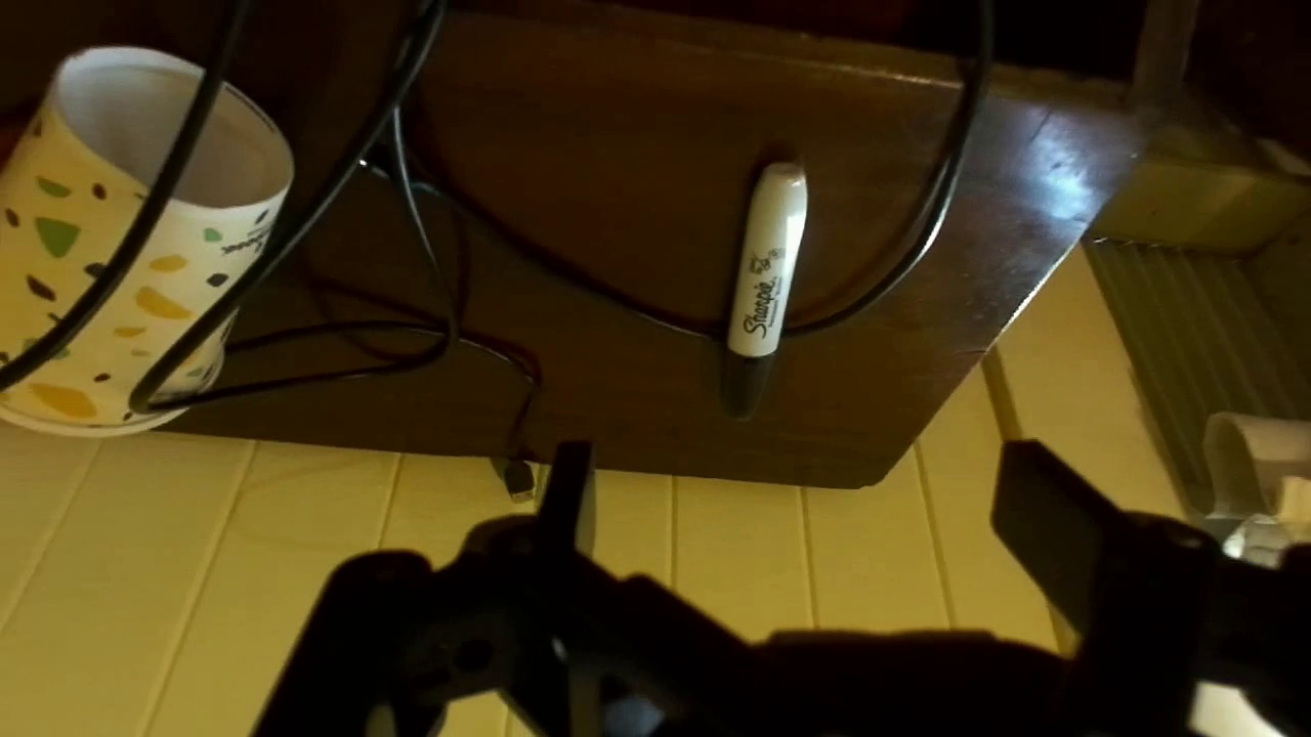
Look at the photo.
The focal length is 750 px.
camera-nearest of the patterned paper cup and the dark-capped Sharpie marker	the patterned paper cup
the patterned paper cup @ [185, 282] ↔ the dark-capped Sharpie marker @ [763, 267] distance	19.1 centimetres
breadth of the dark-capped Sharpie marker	2.2 centimetres
